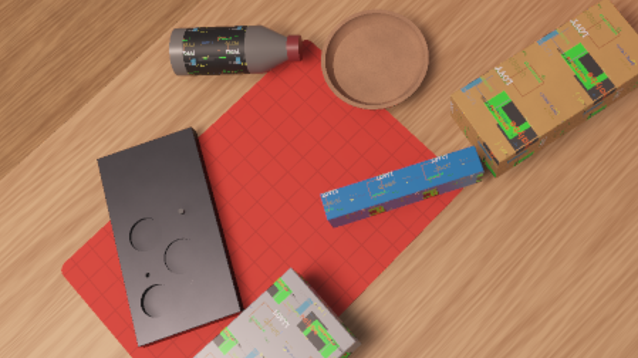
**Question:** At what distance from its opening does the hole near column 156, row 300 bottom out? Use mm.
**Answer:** Approximately 9 mm

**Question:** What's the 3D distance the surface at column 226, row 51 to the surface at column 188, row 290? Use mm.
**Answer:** Approximately 257 mm

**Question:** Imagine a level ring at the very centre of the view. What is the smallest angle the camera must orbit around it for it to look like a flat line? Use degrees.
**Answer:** Approximately 73 deg

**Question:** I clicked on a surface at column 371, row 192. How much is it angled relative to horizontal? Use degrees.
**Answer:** Approximately 0 deg

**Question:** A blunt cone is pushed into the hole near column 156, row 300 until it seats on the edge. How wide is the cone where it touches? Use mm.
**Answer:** Approximately 34 mm

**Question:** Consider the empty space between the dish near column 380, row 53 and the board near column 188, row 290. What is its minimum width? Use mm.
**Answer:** Approximately 156 mm

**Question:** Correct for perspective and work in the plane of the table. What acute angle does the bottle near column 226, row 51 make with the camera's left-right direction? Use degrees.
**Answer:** Approximately 1 deg

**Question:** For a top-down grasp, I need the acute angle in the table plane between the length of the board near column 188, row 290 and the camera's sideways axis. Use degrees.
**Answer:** Approximately 73 deg

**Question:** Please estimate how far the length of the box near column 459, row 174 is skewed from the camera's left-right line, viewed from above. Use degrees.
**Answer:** Approximately 16 deg

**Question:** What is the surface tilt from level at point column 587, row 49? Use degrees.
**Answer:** Approximately 0 deg

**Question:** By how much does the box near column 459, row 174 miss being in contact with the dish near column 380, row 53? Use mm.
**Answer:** Approximately 77 mm

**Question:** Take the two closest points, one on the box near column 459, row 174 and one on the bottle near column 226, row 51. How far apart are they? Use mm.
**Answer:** Approximately 158 mm

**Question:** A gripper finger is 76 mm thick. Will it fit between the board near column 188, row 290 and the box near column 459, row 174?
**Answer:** Yes

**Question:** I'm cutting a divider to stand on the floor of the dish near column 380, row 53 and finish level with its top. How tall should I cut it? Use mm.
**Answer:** Approximately 14 mm

